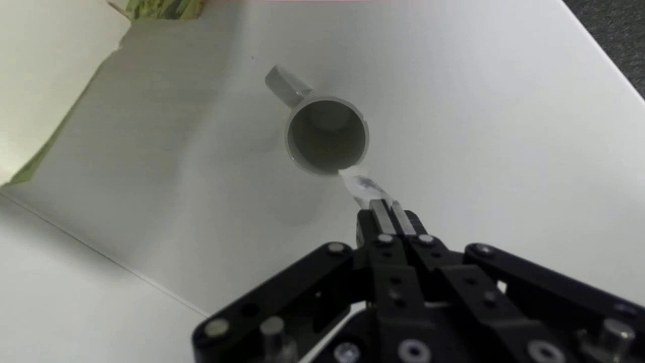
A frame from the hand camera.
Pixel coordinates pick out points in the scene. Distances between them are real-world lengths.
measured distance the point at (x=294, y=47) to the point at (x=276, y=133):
9.3 cm
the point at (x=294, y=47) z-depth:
36.3 cm
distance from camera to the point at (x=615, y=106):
37.0 cm
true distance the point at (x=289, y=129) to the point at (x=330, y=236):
19.8 cm
